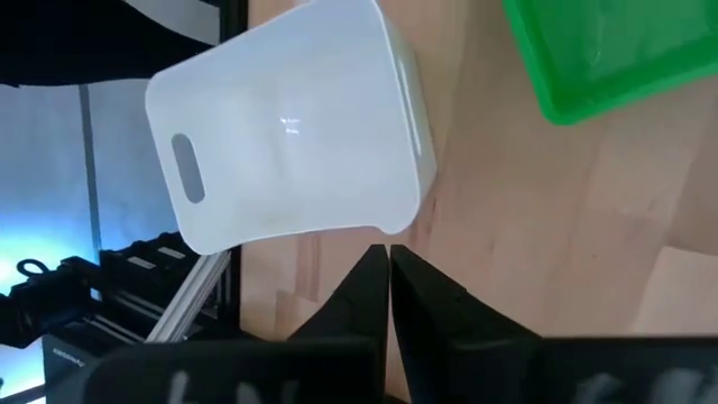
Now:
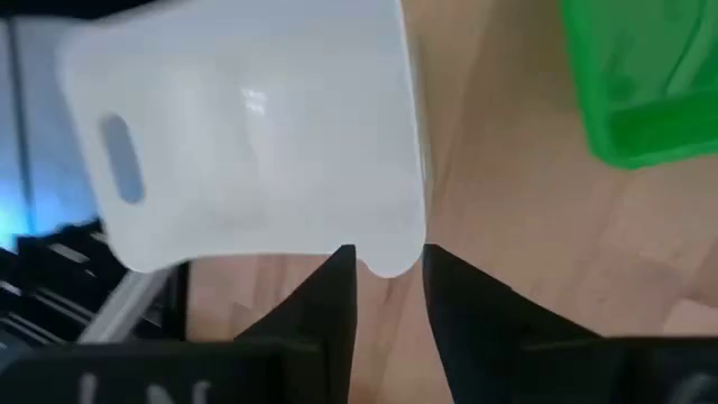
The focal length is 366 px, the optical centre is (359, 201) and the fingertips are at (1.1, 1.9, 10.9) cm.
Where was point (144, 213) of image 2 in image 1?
[204, 210]
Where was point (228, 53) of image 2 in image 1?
[264, 79]
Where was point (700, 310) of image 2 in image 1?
[683, 255]
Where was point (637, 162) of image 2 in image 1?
[574, 118]
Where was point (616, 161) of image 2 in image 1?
[559, 121]
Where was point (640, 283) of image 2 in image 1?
[624, 237]
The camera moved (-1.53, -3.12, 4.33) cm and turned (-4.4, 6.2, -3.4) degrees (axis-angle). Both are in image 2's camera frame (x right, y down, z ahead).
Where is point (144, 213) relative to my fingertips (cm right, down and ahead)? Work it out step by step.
Match in image 1: (204, 210)
Lens distortion: small
Without the rotation = (204, 210) rotated by (4.4, -6.2, 3.4) degrees = (155, 171)
Disparity in y = 171 - 213 = -42 px
Pixels from centre = 171 - 201 = -30 px
Depth = (focal length · move down - pixels from centre · move ahead) / disparity = (366 · (-3.12) - (-30) · 4.33) / (-42) = (-1141.92 - (-129.9)) / (-42) = -1012.02 / (-42) = 24.1 cm
Right of the camera ≈ -14.4 cm
Down from the camera ≈ 0.8 cm
From the fingertips = (right, down, depth) - fingertips = (-14.4, 0.8, 24.1) - (1.1, 1.9, 10.9) = (-15.5, -1.1, 13.2) cm
Would closing now pinch that exact spot? no
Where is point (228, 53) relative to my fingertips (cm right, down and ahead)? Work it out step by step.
Match in image 1: (264, 79)
Lens distortion: small
Without the rotation = (264, 79) rotated by (4.4, -6.2, 3.4) degrees = (226, 35)
Disparity in y = 35 - 53 = -18 px
Pixels from centre = 35 - 201 = -166 px
Depth = (focal length · move down - pixels from centre · move ahead) / disparity = (366 · (-3.12) - (-166) · 4.33) / (-18) = (-1141.92 - (-718.78)) / (-18) = -423.14 / (-18) = 23.5 cm
Right of the camera ≈ -8.5 cm
Down from the camera ≈ -9.6 cm
From the fingertips = (right, down, depth) - fingertips = (-8.5, -9.6, 23.5) - (1.1, 1.9, 10.9) = (-9.6, -11.5, 12.6) cm
Would closing now pinch that exact spot? no
